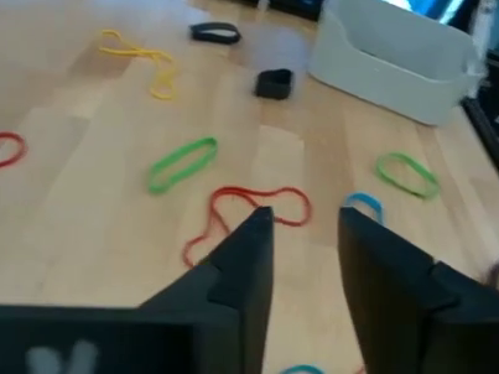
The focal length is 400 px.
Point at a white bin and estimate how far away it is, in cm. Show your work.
Location: (394, 76)
Endpoints: (318, 27), (471, 88)
Size in the image = sqrt((471 - 318)**2 + (88 - 27)**2) = 165 px
Physical size ~ 18.3 cm
Depth = focal length * physical size / size in the image = 400 * 18.3 / 165 = 44.4 cm
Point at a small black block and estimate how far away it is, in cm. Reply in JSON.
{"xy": [275, 81], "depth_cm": 43.2}
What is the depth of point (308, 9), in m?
0.626
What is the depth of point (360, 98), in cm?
48.8
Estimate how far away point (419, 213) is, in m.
0.363
